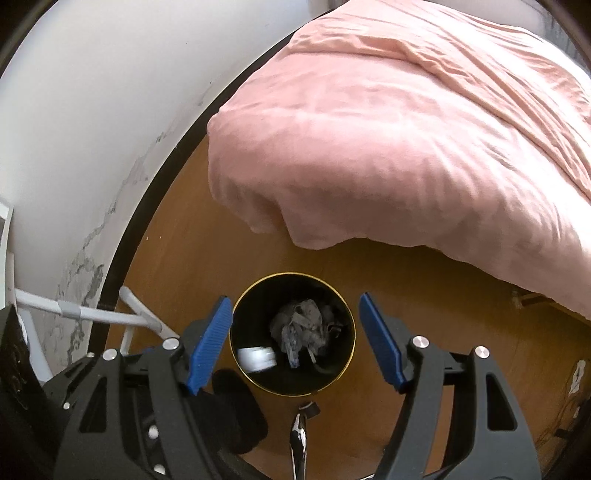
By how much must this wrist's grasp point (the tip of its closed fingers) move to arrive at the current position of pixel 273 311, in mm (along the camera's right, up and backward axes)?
(-62, -139, -430)

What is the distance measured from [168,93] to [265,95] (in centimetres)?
70.5

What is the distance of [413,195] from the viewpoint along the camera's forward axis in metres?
0.253

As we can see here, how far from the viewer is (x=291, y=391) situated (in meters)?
0.360

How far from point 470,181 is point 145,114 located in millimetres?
1044

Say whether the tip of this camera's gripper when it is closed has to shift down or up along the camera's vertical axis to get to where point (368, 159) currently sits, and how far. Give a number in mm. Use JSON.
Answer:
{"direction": "up", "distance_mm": 141}

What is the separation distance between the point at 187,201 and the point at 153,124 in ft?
1.267

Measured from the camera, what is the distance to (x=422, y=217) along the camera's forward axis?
0.274 meters

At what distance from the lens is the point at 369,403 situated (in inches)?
19.61

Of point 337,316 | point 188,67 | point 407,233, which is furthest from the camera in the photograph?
point 188,67

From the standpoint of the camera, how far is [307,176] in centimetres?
28.5

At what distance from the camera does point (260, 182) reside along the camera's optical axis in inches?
12.56

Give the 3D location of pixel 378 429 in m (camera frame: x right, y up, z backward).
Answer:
(0.236, -0.545, -0.458)

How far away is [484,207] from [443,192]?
0.068 m

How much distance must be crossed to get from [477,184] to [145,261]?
1070 millimetres

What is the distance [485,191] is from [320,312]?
450 millimetres

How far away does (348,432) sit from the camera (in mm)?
473

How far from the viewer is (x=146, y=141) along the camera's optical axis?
71.9 centimetres

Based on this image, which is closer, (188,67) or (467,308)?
(467,308)

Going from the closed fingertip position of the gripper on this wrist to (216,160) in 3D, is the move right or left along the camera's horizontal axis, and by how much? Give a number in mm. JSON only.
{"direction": "left", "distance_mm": 143}

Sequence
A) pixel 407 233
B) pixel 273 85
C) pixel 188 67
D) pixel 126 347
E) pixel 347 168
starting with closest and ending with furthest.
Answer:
pixel 347 168, pixel 407 233, pixel 273 85, pixel 126 347, pixel 188 67

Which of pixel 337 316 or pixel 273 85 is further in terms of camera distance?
pixel 337 316

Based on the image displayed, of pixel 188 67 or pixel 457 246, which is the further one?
pixel 188 67

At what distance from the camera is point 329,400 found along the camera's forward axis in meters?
0.525

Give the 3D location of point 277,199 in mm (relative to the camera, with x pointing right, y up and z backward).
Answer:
(-28, 63, -325)

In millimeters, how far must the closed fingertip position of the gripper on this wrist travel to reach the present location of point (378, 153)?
225

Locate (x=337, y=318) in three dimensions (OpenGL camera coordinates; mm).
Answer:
(92, -176, -502)
